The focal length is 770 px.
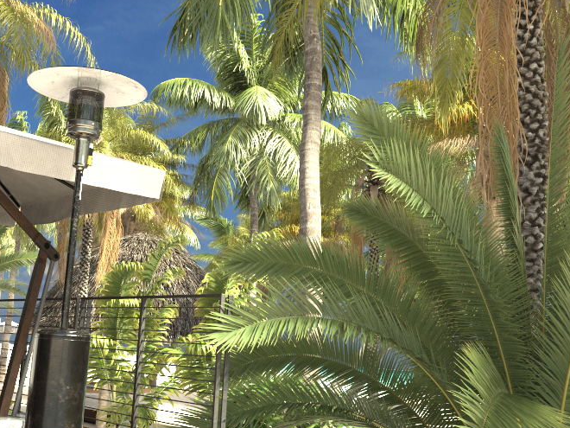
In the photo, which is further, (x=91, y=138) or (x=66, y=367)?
(x=91, y=138)

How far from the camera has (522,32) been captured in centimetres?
828

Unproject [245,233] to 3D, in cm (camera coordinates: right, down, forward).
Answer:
(-208, 100, 4025)

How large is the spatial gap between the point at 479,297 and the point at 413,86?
14715 mm

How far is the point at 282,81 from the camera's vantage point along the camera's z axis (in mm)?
30409

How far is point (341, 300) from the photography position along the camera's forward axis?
16.1ft

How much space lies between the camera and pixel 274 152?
3169 cm

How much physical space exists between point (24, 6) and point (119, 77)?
15750mm

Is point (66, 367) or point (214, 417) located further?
point (214, 417)

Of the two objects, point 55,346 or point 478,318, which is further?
point 478,318

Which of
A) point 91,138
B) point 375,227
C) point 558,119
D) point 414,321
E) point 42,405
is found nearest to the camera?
point 42,405

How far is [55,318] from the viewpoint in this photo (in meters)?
22.4

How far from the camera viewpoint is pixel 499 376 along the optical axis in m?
4.17

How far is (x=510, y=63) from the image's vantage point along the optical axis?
7458 millimetres

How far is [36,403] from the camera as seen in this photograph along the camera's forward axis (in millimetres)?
3977

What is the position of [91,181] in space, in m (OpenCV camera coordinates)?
(-1.26, -0.21, 4.90)

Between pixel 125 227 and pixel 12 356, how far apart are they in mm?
24521

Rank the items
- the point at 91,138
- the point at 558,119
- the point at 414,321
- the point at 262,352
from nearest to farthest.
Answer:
the point at 91,138 → the point at 558,119 → the point at 414,321 → the point at 262,352

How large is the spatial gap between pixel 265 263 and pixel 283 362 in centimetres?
89

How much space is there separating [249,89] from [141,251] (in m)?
7.83

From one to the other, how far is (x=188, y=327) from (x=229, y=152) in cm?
798

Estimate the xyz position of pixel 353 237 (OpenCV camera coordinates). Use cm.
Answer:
(188, 64, 2133)

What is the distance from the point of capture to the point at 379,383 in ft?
19.8
